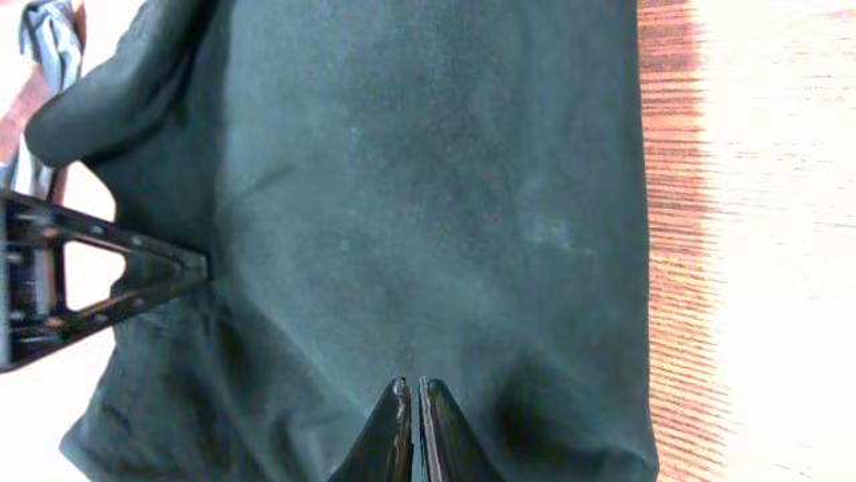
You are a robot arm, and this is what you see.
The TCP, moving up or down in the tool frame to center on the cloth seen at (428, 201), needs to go 17 mm up.
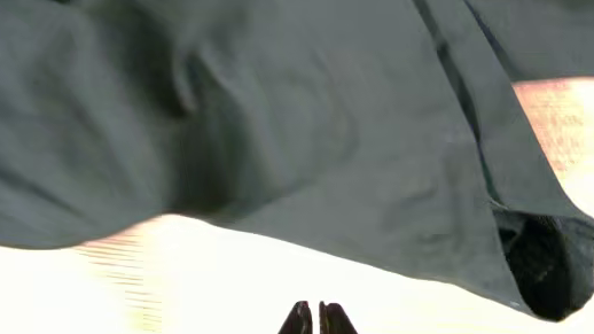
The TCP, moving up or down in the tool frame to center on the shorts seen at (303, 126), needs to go 8 mm up.
